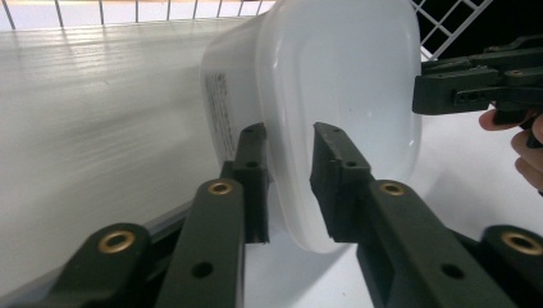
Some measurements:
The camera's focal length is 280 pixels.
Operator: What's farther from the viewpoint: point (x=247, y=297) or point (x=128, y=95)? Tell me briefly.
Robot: I think point (x=128, y=95).
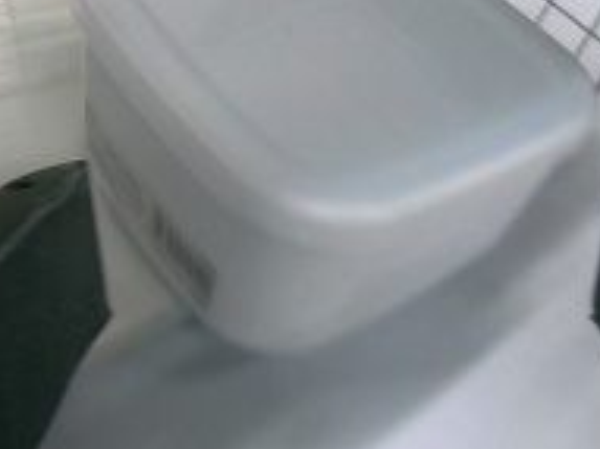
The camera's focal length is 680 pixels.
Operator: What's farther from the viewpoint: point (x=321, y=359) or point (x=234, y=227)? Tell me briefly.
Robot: I think point (x=321, y=359).
